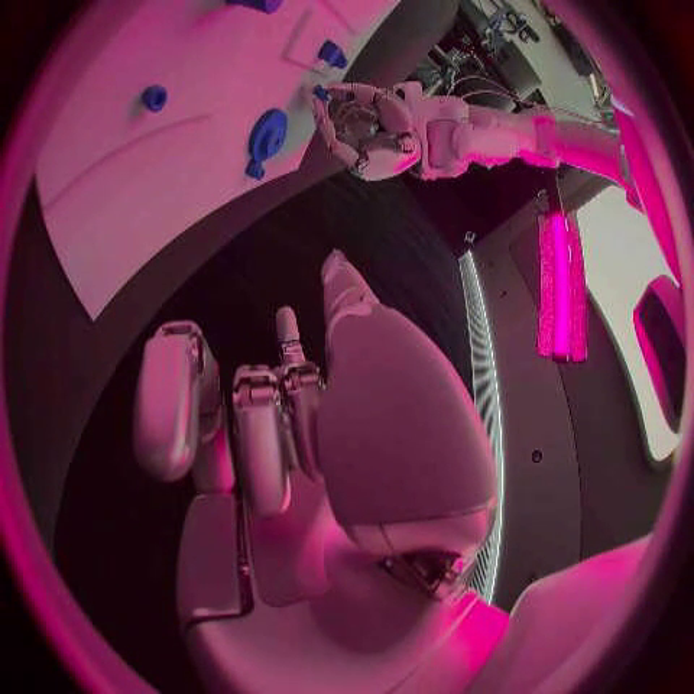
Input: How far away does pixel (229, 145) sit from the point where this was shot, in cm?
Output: 14.4
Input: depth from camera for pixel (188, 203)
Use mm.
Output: 148
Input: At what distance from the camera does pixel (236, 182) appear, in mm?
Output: 204
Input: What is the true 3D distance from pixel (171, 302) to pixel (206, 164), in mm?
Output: 175
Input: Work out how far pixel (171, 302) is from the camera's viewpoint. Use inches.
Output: 8.8
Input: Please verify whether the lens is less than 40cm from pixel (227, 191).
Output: yes
